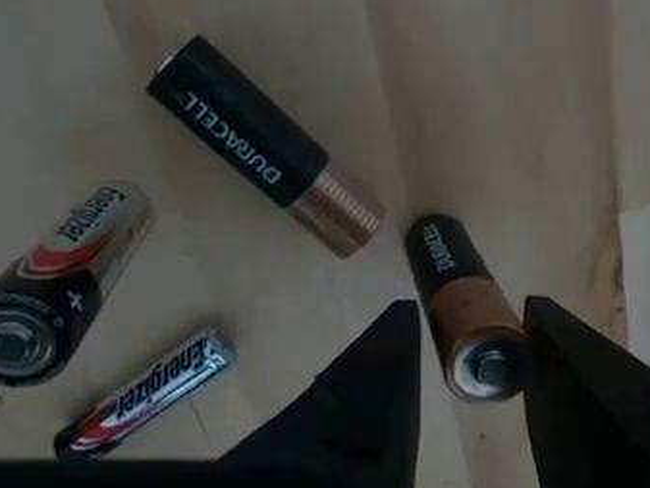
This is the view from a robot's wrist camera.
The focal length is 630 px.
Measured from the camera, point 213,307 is 139 mm away.
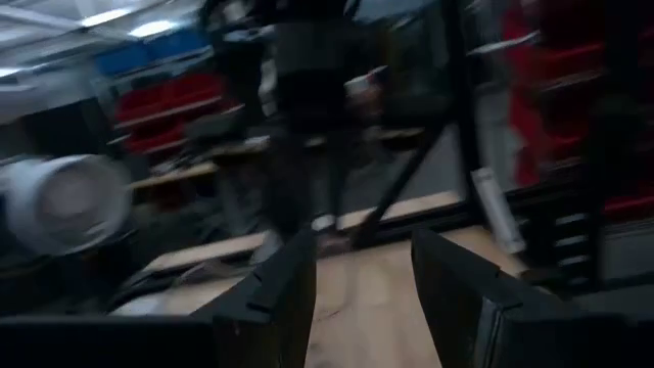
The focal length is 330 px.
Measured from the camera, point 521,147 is 1628 mm away.
